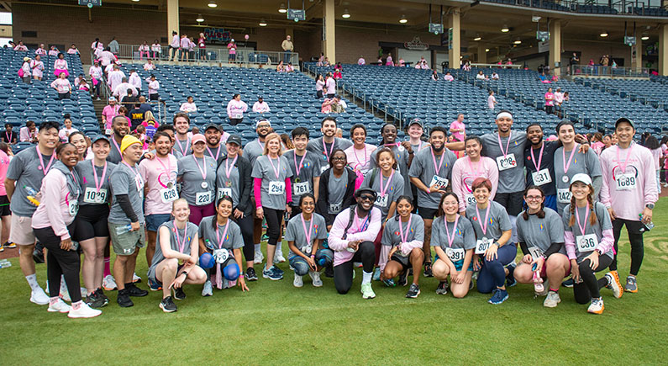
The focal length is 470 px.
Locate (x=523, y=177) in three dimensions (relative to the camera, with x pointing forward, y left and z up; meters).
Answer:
(5.30, -2.15, 0.06)

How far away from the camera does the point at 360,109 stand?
16.9 metres

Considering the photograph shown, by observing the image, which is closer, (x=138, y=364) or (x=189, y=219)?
(x=138, y=364)

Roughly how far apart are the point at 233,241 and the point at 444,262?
7.34 ft

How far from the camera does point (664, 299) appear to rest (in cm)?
456

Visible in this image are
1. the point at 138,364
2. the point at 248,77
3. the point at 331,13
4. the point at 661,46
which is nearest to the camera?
the point at 138,364

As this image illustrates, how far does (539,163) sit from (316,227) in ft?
8.44

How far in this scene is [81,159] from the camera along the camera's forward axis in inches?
195

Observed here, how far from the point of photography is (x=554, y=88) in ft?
81.8

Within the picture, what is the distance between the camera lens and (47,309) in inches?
177

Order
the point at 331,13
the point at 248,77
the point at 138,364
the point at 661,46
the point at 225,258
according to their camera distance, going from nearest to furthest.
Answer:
1. the point at 138,364
2. the point at 225,258
3. the point at 248,77
4. the point at 331,13
5. the point at 661,46

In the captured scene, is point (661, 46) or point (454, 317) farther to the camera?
point (661, 46)

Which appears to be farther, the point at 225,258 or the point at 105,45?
the point at 105,45

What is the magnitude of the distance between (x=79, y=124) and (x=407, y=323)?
10.2 meters

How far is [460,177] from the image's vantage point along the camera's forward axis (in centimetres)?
518

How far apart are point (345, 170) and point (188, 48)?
1753cm

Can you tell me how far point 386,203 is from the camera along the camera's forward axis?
533 centimetres

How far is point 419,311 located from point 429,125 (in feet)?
39.0

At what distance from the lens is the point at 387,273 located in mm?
4988

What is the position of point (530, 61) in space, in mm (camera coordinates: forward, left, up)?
(35688, -14960, 9270)

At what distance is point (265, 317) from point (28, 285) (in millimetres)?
2964

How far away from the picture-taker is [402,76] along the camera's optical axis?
78.6 ft

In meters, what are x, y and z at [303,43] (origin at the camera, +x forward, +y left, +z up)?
(30.67, 1.98, 9.12)
